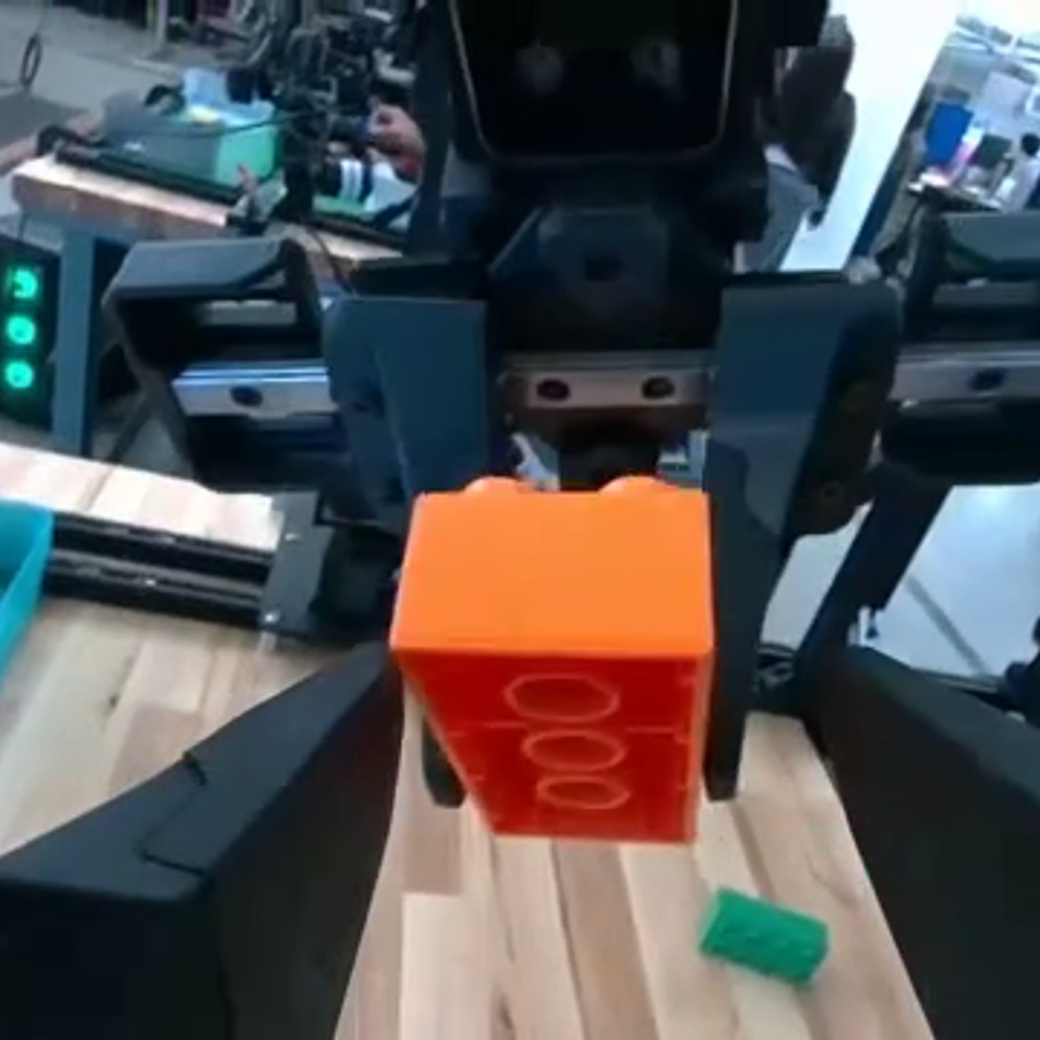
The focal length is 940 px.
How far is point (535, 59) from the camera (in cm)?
15.4
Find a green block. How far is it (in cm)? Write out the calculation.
Location: (761, 937)
Endpoints: (705, 917), (825, 957)
Size in the image = √((825 − 705)² + (957 − 917)²) = 126 px
True size ≈ 7.0 cm
Distance = focal length × true size ÷ size in the image = 940 × 7.0 ÷ 126 = 52.2 cm
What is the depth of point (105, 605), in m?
0.631
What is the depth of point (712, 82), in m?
0.157
